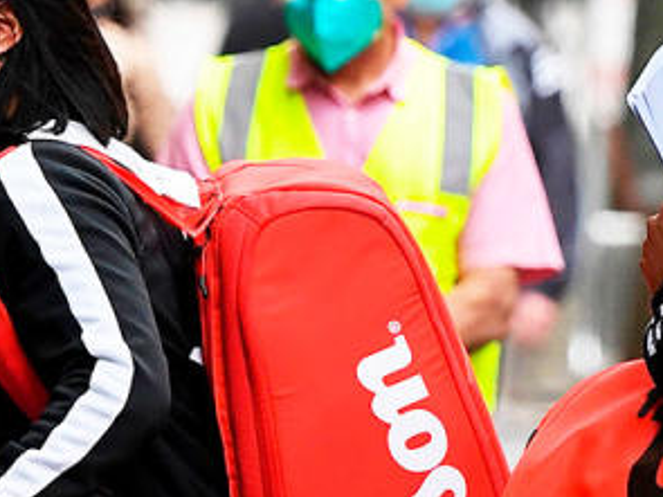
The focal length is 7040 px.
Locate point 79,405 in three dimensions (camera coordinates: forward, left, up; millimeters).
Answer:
(8143, 291, -182)

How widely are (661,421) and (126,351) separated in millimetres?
645

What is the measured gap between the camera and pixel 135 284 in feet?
27.3

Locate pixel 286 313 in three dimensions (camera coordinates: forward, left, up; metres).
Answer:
(8.62, 0.06, -0.08)

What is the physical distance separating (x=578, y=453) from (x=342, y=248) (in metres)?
0.71

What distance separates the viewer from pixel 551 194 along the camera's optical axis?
20.1m

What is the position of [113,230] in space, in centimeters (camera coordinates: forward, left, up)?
(837, 26, 2)

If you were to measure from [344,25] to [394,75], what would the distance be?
0.47 feet

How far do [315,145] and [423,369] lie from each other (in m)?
5.08

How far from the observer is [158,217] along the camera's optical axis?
8.73 metres

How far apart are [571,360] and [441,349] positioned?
136 ft

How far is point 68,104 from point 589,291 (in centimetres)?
4462

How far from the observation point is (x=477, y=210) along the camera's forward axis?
13.8m

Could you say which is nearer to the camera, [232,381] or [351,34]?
[232,381]

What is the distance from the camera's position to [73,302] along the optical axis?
8200 millimetres

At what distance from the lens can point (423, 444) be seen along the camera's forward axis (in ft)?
28.8

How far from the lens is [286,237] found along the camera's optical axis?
8619mm

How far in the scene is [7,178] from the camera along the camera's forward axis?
8.36 meters

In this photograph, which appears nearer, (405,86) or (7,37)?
(7,37)

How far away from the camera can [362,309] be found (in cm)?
874
